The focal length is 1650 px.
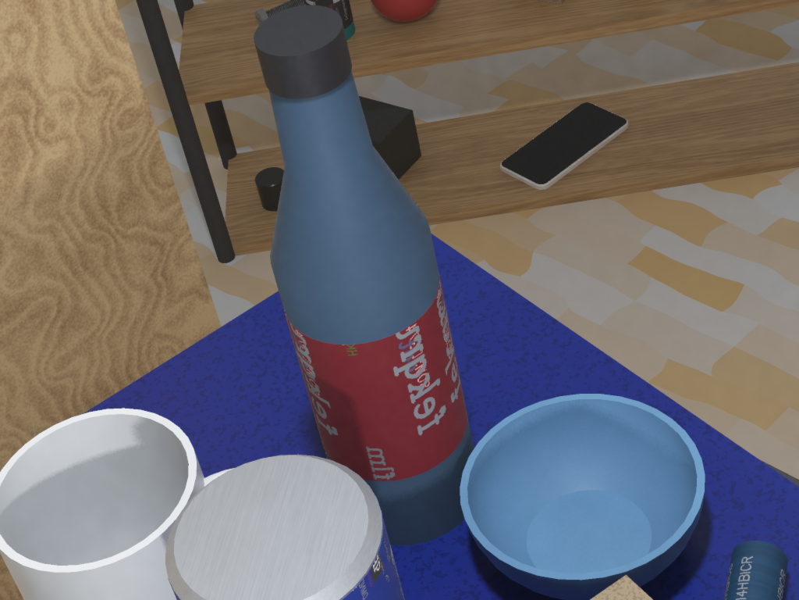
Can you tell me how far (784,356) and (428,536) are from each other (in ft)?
3.662

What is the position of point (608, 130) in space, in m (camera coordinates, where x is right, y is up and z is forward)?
(0.254, 0.206, 2.015)

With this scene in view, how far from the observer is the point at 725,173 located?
194.4cm

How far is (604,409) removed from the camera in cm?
67.1

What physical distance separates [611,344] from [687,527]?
117.1 centimetres

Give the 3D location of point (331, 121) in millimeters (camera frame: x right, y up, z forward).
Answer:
(-23, 60, 556)

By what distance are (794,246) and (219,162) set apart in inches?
29.38

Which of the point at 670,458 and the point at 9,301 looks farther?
the point at 9,301

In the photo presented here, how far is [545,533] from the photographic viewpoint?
66.5 centimetres

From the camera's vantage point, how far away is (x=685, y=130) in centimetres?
200.5

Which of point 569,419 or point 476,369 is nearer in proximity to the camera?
point 569,419

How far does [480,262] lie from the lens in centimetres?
191.1

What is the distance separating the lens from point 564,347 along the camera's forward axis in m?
0.748

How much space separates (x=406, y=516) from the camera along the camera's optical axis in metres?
0.666

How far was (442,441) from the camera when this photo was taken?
2.127 feet

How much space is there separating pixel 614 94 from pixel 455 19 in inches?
12.25

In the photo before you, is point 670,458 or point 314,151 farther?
point 670,458
